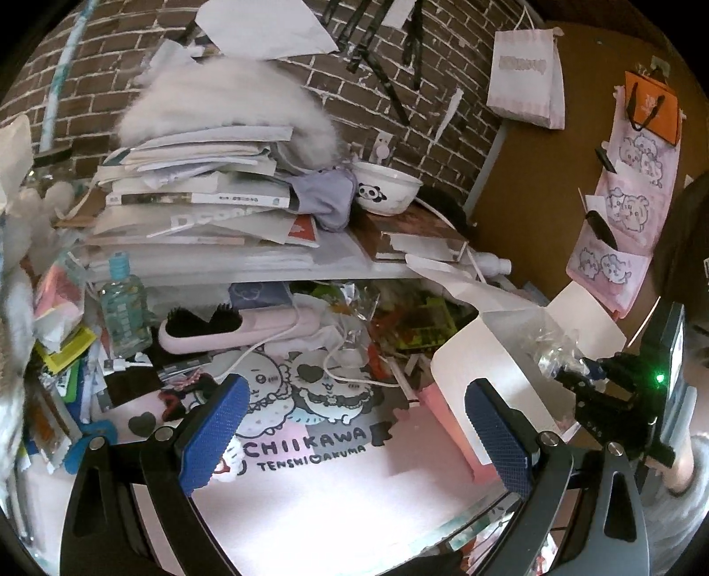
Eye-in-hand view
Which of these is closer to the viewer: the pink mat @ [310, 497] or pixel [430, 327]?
The pink mat @ [310, 497].
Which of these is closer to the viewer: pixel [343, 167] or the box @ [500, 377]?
The box @ [500, 377].
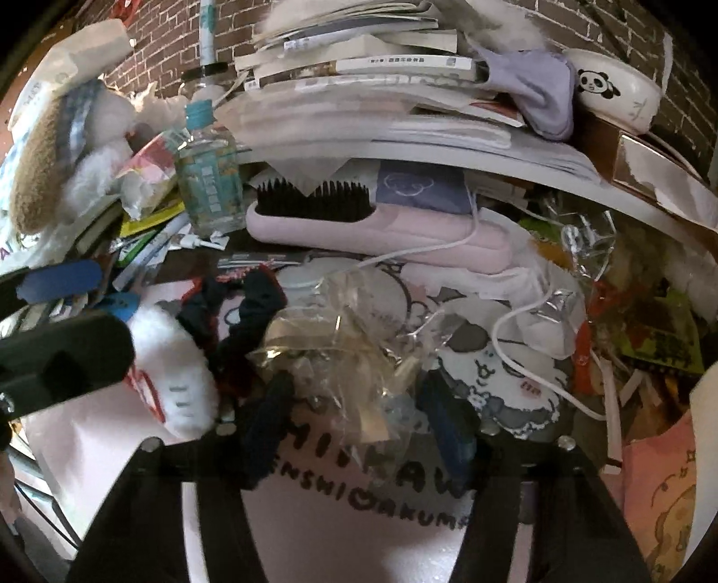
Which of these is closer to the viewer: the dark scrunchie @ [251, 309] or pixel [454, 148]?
The dark scrunchie @ [251, 309].
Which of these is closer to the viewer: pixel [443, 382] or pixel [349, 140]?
Pixel [443, 382].
